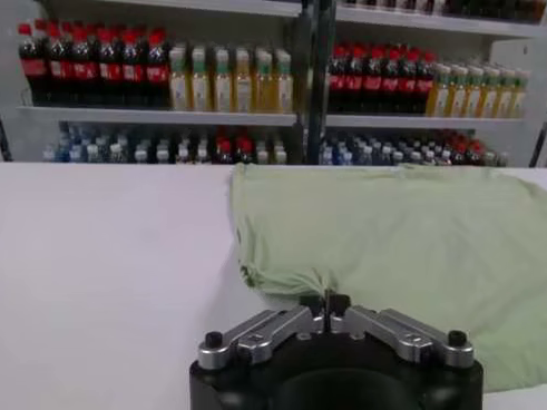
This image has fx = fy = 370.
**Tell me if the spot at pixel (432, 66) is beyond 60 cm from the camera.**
Yes.

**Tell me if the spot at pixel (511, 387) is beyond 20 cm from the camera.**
Yes.

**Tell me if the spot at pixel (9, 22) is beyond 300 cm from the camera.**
No.

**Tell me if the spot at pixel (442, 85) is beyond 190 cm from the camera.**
No.

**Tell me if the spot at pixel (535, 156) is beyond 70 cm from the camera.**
Yes.

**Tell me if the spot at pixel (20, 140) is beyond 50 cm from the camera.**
Yes.

